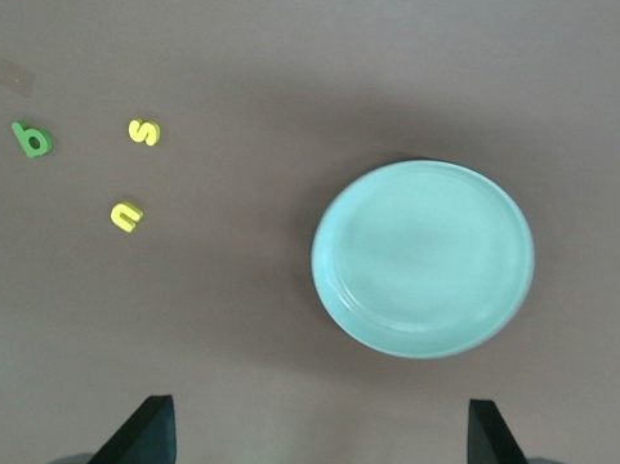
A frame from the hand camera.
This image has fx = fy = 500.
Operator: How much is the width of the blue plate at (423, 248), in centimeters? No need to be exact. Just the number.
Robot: 20
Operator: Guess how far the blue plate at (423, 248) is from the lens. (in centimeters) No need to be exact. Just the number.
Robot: 47
